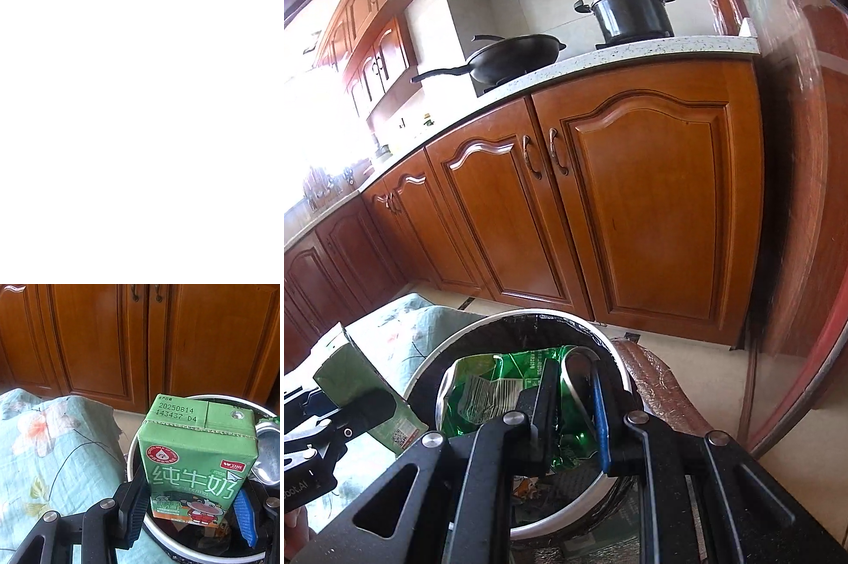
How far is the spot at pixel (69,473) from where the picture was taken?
Somewhere near 0.218 meters.
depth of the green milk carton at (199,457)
Roughly 0.079 meters from the viewpoint.
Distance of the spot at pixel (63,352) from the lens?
The camera is 0.783 meters from the spot at pixel (63,352).
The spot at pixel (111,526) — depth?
The camera is 0.075 meters from the spot at pixel (111,526).
